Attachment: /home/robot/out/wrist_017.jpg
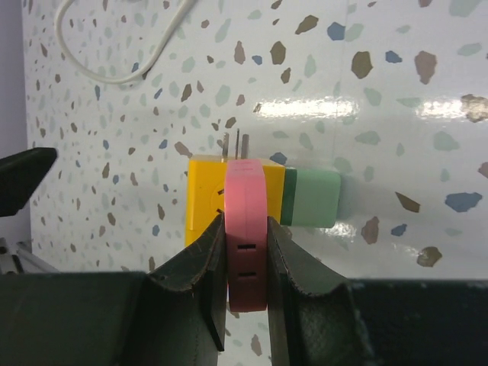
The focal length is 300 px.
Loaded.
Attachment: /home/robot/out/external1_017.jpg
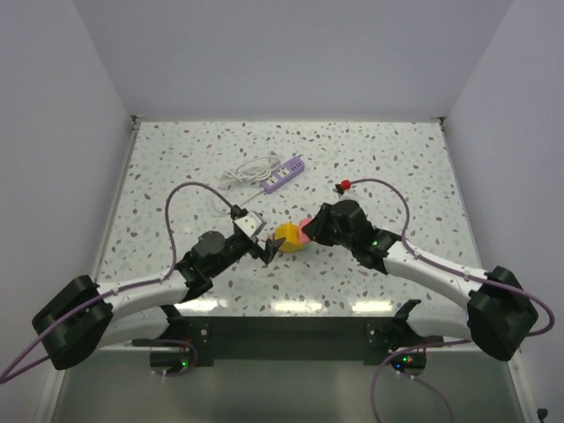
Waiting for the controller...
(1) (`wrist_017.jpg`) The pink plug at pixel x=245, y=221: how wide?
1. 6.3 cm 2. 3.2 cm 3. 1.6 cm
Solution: 3. 1.6 cm
